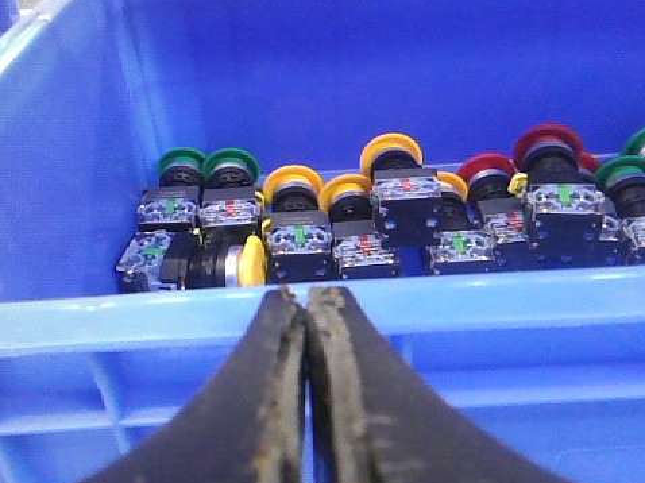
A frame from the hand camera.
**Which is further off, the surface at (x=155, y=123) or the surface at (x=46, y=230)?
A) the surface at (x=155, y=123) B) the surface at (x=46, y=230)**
A

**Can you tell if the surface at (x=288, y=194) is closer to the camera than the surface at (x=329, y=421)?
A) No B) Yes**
A

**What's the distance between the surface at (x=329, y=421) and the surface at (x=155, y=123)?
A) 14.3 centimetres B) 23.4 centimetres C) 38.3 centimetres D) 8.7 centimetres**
C

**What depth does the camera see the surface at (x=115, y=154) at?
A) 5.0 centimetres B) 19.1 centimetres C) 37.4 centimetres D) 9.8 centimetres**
C

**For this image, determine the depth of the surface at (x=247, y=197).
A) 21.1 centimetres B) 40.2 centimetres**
B

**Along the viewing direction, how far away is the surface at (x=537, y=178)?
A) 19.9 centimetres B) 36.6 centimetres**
B

